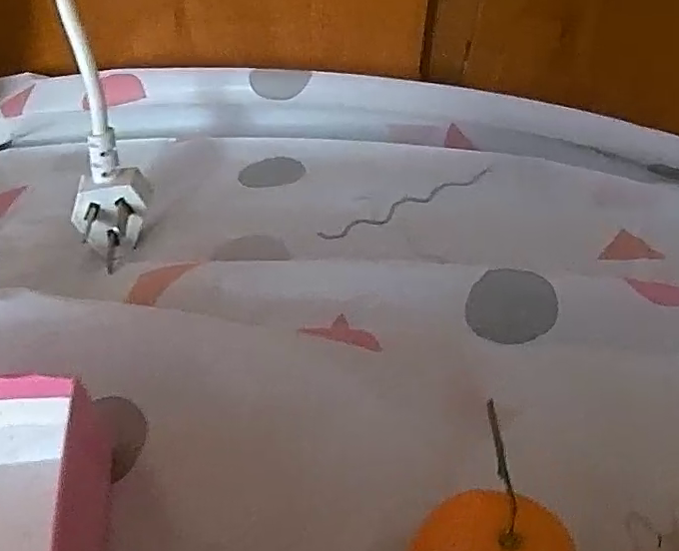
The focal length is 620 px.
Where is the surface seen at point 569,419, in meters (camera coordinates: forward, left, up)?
(0.177, -0.071, -0.044)

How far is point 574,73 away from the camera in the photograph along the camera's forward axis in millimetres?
310

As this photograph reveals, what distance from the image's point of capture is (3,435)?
5.89 inches

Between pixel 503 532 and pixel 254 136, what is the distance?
0.247 metres

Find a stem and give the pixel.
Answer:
(504,472)

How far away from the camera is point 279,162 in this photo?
0.958 ft

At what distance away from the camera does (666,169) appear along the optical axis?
12.06 inches

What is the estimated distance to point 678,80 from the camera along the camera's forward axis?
11.69 inches

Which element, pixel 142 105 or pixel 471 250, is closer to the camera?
pixel 471 250

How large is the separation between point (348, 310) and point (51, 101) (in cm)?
23.0

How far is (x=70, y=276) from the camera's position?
22.9 cm

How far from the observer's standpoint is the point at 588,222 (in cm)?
26.0

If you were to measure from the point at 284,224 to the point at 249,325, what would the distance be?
7.4cm

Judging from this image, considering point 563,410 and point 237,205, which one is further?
point 237,205

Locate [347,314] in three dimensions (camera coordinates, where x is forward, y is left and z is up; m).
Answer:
(0.197, -0.003, -0.013)

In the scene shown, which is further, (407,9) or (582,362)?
(407,9)

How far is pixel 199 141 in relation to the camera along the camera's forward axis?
0.310m
